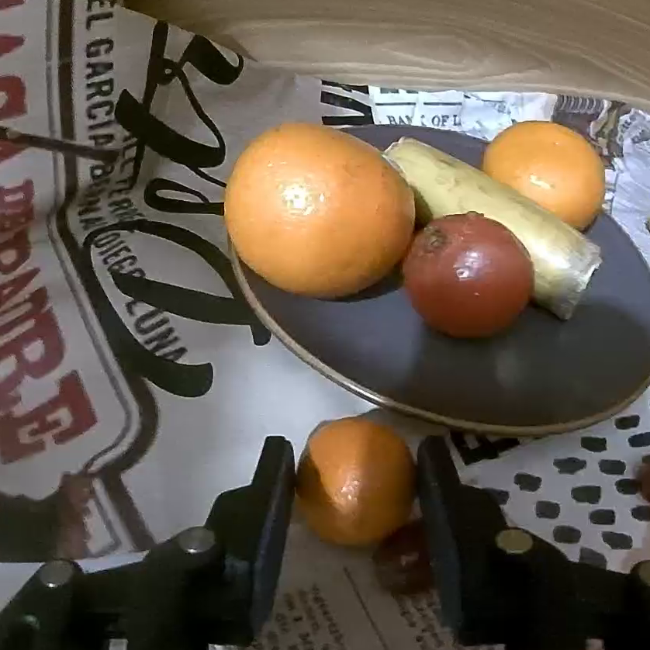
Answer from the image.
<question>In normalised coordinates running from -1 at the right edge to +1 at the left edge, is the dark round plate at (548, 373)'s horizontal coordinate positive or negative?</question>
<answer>negative</answer>
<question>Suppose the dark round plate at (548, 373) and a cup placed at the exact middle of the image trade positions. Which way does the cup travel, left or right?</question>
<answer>right</answer>
